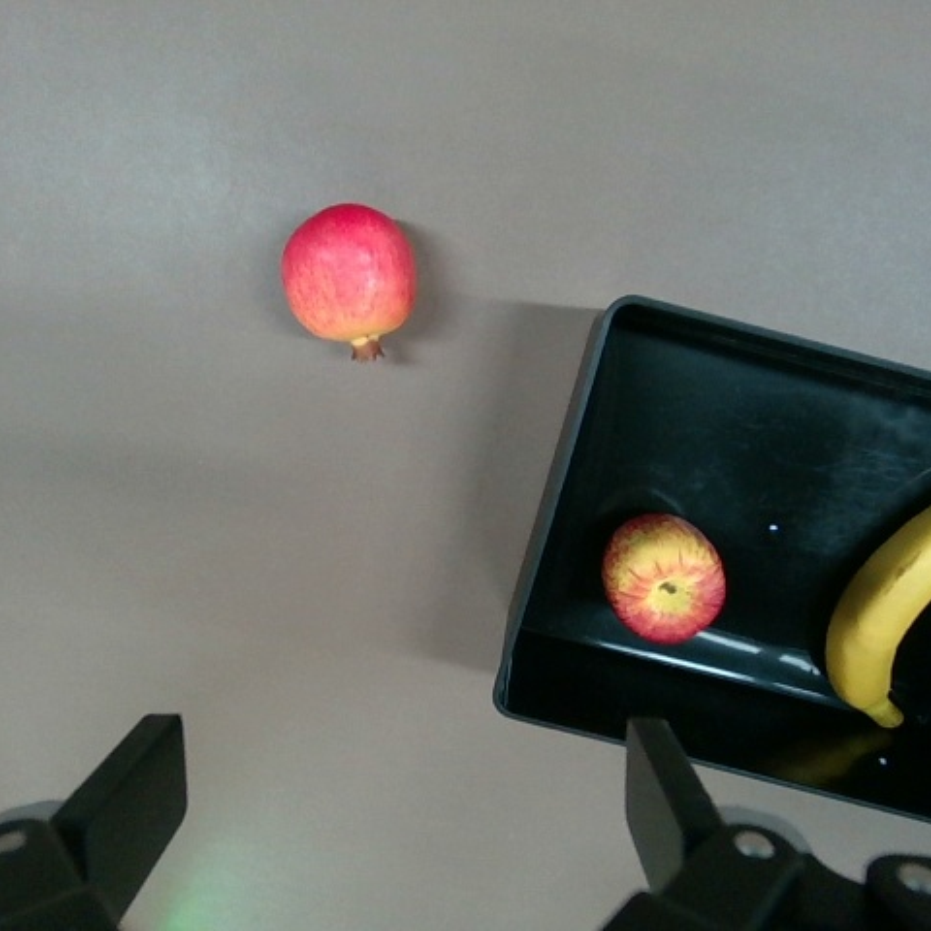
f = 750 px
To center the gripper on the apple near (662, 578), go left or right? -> right
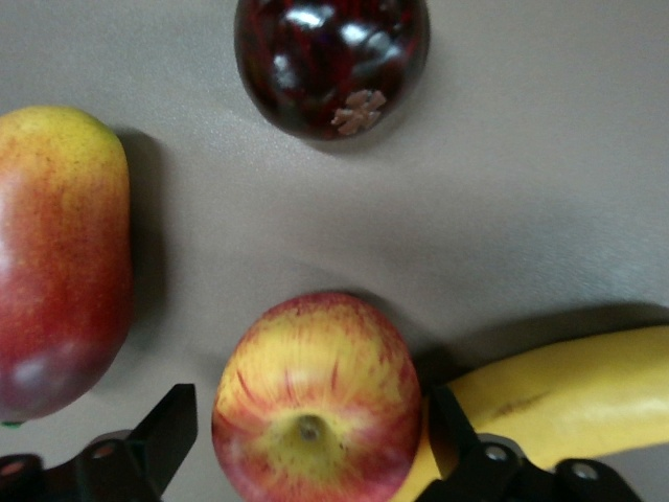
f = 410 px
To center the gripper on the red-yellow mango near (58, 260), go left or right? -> left
